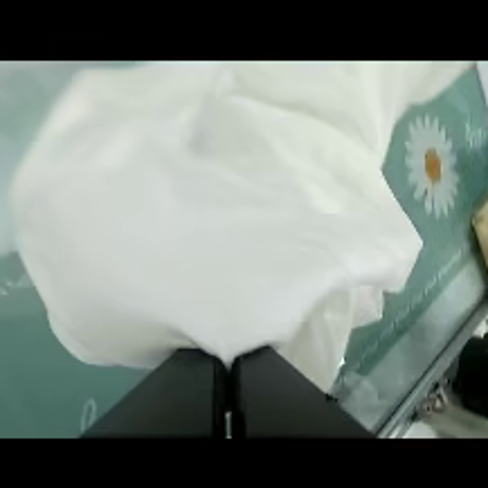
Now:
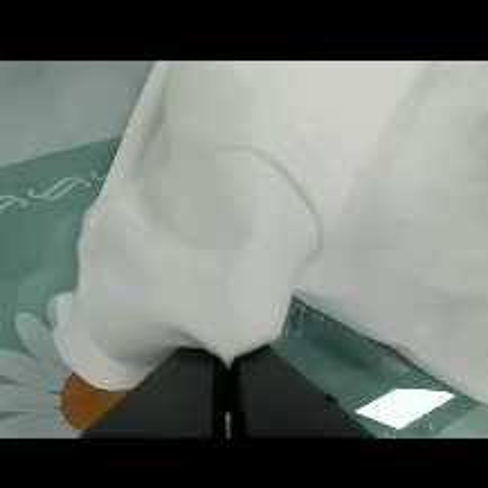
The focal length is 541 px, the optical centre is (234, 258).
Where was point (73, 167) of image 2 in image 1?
out of view
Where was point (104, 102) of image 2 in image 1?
out of view
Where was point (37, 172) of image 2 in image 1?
out of view
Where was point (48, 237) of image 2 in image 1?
out of view
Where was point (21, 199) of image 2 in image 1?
out of view
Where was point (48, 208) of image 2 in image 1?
out of view
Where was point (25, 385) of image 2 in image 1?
out of view
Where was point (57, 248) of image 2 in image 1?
out of view
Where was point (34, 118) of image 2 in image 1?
out of view
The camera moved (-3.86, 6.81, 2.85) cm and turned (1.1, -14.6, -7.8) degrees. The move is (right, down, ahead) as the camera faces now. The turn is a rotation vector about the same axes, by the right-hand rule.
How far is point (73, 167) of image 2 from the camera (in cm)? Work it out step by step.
In image 1: out of view, so can't triangulate
Depth ≈ 29.7 cm
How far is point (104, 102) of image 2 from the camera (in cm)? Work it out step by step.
In image 1: out of view, so can't triangulate
Depth ≈ 30.5 cm
